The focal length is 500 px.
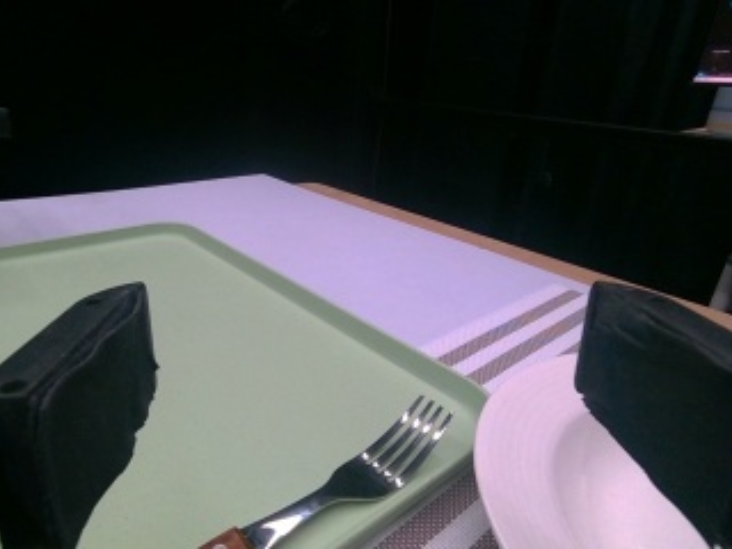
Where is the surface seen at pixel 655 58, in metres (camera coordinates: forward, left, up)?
(1.478, -0.813, 0.612)

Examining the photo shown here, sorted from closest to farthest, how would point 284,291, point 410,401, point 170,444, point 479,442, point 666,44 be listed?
point 479,442
point 170,444
point 410,401
point 284,291
point 666,44

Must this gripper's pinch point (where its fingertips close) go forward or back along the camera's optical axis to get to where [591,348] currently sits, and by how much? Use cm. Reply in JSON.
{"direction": "back", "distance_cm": 2.2}

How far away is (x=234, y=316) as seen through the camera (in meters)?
0.334

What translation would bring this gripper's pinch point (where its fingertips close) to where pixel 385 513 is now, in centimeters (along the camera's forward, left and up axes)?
(7.4, -0.9, -8.3)

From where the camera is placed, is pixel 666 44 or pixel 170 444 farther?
pixel 666 44

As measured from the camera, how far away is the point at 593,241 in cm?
170.4

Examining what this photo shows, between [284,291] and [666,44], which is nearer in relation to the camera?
[284,291]

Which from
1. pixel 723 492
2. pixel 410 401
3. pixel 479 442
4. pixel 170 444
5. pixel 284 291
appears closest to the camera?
pixel 723 492

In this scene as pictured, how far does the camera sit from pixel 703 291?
1.637 metres

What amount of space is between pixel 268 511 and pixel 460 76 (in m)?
1.698

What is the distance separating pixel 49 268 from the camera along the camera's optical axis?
1.244ft

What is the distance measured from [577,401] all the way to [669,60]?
1.590 metres

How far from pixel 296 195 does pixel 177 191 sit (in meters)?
0.160

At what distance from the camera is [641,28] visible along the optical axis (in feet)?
4.818

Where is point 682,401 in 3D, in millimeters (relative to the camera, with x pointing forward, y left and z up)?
(74, -44, -18)

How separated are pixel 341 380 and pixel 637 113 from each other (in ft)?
5.196

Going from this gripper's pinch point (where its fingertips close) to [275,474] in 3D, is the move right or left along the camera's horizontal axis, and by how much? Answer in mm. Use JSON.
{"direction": "left", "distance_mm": 37}

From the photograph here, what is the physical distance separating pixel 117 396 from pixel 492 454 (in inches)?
6.04

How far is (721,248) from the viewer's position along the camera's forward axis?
158.9 centimetres

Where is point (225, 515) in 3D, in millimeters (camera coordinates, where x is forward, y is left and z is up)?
(187, 54, -93)

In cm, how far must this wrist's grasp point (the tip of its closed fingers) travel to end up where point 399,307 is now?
26.7

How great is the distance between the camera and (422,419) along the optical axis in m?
0.240

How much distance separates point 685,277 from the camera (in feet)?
5.405

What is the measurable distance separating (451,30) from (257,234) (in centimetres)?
141.5

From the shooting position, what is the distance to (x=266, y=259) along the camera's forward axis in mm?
446

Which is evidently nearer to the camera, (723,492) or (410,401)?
(723,492)
